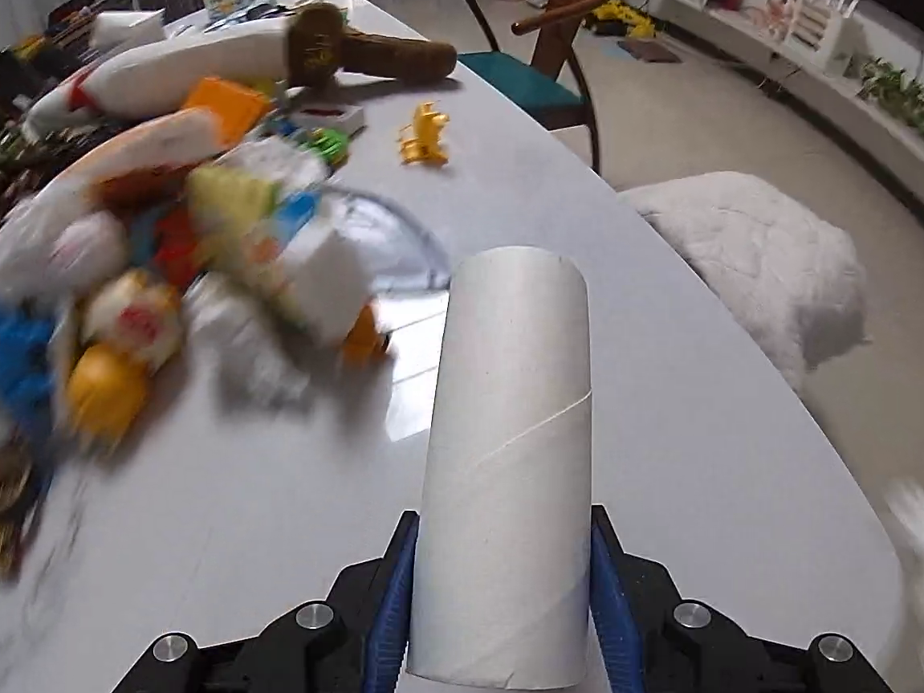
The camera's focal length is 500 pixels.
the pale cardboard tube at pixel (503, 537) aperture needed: 3.6 centimetres
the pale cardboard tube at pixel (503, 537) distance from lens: 9.5 centimetres
